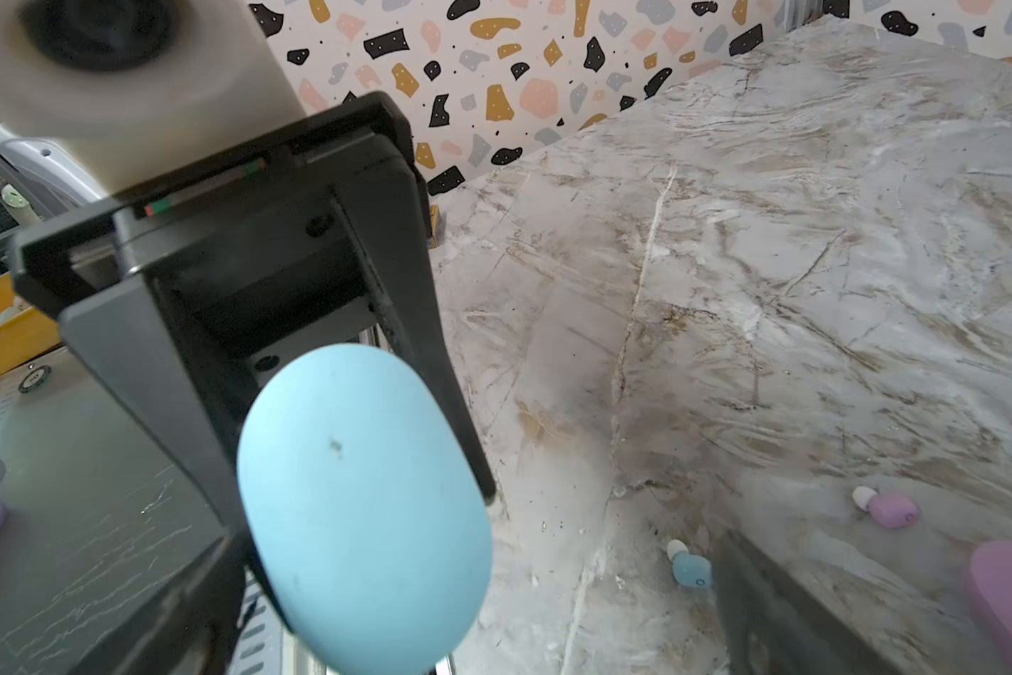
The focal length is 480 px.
1. Please compare the marble table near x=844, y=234 and the blue earbud and say which is nearer to the camera. Tell me briefly.
The blue earbud, by the look of it.
2. Measure the width of the closed blue charging case from the image. Measure in millimeters. Tell me briefly.
About 41 millimeters across.
3. What is the depth value of the closed blue charging case in millimeters? Tell me briefly.
It's 87 millimeters away.
